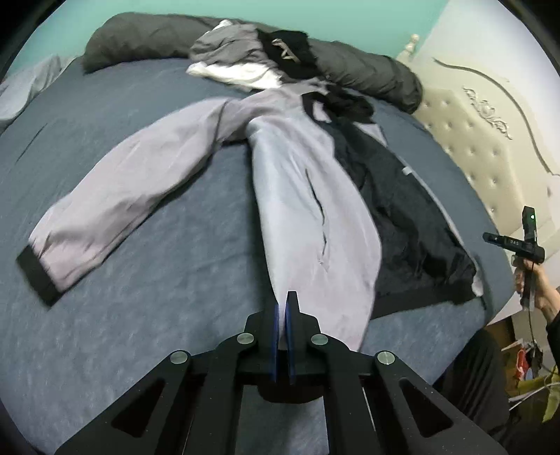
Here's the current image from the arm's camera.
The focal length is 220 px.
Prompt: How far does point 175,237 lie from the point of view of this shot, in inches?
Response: approx. 9.6 inches

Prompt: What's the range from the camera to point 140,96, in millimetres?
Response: approx. 382 millimetres

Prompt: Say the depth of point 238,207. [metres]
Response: approx. 0.295 metres

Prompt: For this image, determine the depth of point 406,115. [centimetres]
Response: approx. 88.6 centimetres

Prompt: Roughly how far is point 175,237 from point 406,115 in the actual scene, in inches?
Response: approx. 48.4 inches

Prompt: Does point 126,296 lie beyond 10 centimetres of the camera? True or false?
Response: true

